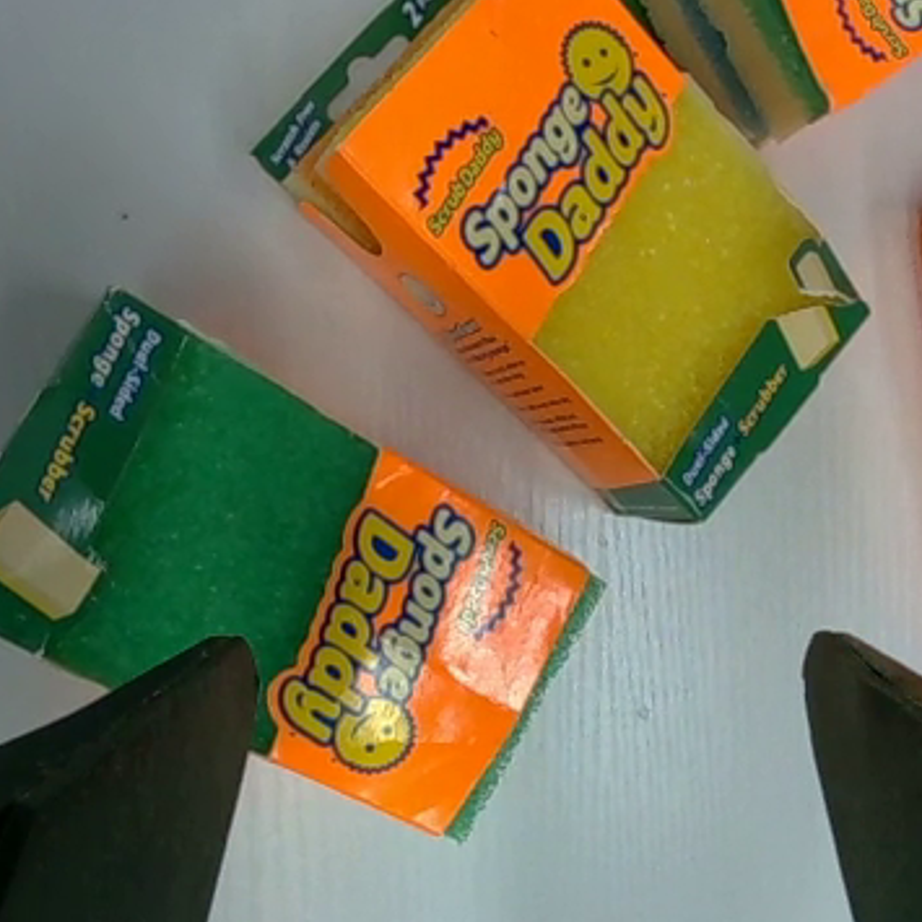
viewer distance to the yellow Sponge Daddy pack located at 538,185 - 21.4 cm
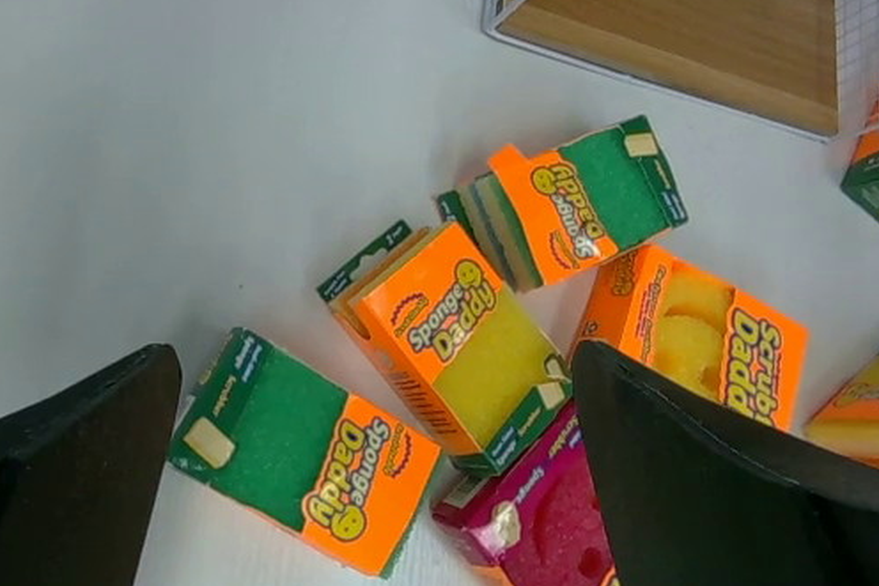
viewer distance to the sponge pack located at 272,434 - 32.1 cm
